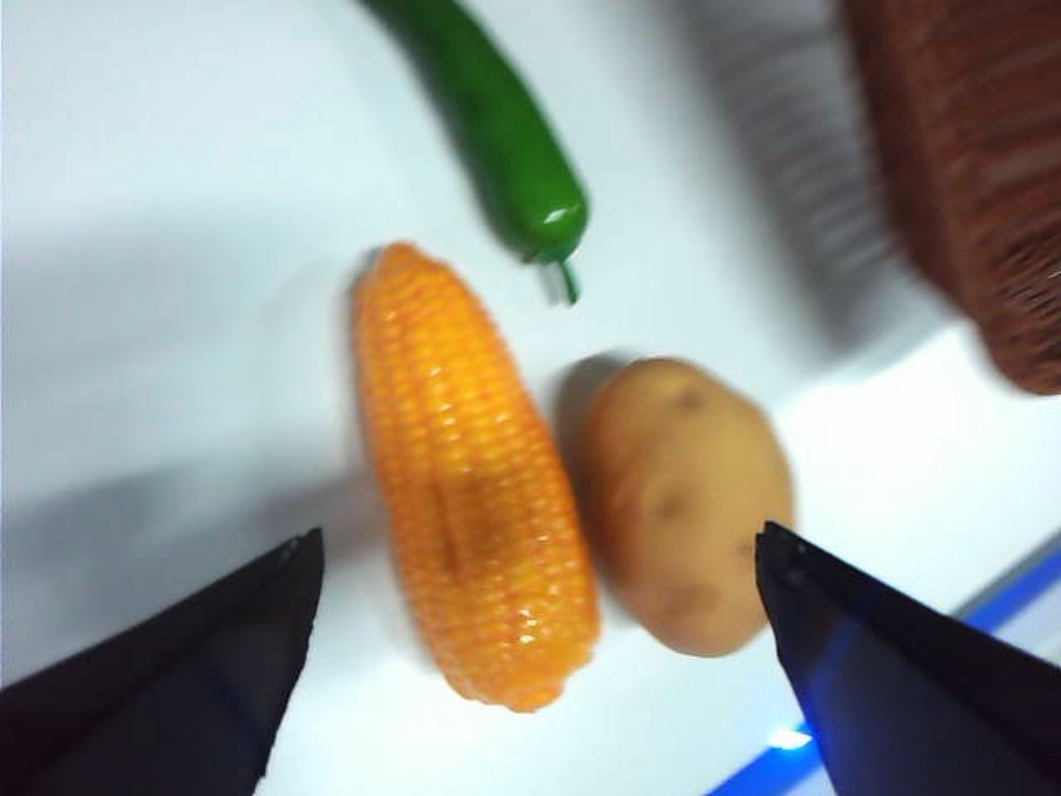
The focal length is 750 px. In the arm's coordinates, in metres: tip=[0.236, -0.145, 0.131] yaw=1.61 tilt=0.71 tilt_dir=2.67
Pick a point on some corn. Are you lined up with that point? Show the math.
Corn: pixel (476, 490)
Going straight down, the gripper lands at: (442, 564)
Error right in the image ≈ 0.007 m
Error up in the image ≈ 0.019 m
Image right, in the arm's axes = (cos(yaw), sin(yaw)) = (cos(1.61), sin(1.61)) = (-0.039, 0.999)
Image up, in the arm's axes = (-sin(yaw), cos(yaw)) = (-0.999, -0.039)
Move = error right · image right + error up · image up = 0.007 · (-0.039, 0.999) + 0.019 · (-0.999, -0.039) = (-0.019, 0.006) m
Goal = tip + move = (0.236, -0.145) + (-0.019, 0.006) = (0.217, -0.139) m
Length of the move = √((-0.019)² + 0.006²) = 0.01992 m
Lined up (within 0.02 m)? 0.01992 < 0.02, so yes
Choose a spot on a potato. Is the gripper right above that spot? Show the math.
Potato: pixel (687, 476)
Going straight down, the gripper lands at: (442, 564)
Error right in the image ≈ 0.067 m
Error up in the image ≈ 0.024 m
Image right, in the arm's axes = (cos(yaw), sin(yaw)) = (cos(1.61), sin(1.61)) = (-0.039, 0.999)
Image up, in the arm's axes = (-sin(yaw), cos(yaw)) = (-0.999, -0.039)
Move = error right · image right + error up · image up = 0.067 · (-0.039, 0.999) + 0.024 · (-0.999, -0.039) = (-0.027, 0.066) m
Goal = tip + move = (0.236, -0.145) + (-0.027, 0.066) = (0.209, -0.079) m
Length of the move = √((-0.027)² + 0.066²) = 0.071 m
Lined up (within 0.02 m)? 0.071 ≥ 0.02, so no
